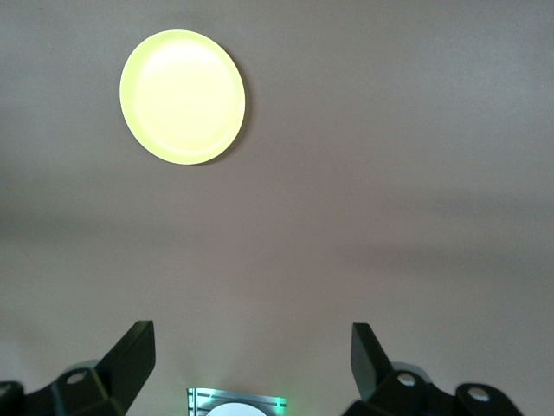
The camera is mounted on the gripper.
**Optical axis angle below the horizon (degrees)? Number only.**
73

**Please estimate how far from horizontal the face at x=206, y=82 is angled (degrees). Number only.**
2

